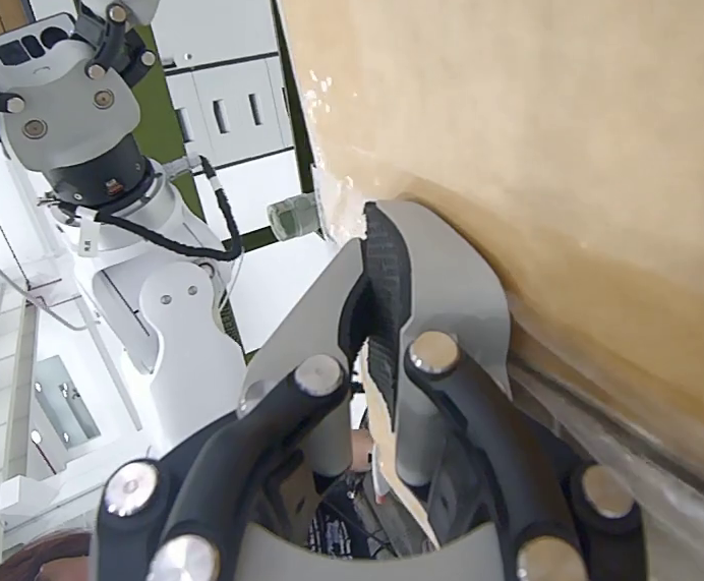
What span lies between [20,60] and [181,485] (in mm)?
353

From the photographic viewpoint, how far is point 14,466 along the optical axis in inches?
206.81

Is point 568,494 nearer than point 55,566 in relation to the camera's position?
Yes

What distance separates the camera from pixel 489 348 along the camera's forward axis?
9.7cm

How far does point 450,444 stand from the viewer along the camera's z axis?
0.085 metres

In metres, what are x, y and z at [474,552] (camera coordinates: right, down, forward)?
(0.015, 0.033, 0.063)

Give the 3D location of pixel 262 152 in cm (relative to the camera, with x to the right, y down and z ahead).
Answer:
(-33.1, -49.0, 170.6)

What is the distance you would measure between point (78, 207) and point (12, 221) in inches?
265.13

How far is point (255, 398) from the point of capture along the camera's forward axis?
0.290ft

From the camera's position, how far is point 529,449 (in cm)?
7.3

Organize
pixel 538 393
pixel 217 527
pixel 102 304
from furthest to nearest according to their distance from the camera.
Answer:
pixel 102 304, pixel 538 393, pixel 217 527

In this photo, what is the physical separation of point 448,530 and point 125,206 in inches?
11.03

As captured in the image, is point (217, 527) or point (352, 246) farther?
point (352, 246)

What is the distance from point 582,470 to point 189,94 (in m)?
1.677

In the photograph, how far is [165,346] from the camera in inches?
13.90

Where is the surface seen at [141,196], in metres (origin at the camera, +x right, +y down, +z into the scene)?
(-0.133, -0.058, 0.306)

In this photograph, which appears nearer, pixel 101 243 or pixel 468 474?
pixel 468 474

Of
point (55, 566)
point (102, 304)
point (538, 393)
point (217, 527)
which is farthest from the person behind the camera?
point (55, 566)

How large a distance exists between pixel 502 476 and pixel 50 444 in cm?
678.8

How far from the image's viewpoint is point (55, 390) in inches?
229.39

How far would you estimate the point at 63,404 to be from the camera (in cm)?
582.8

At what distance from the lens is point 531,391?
0.106 meters

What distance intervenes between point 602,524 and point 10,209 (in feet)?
22.989
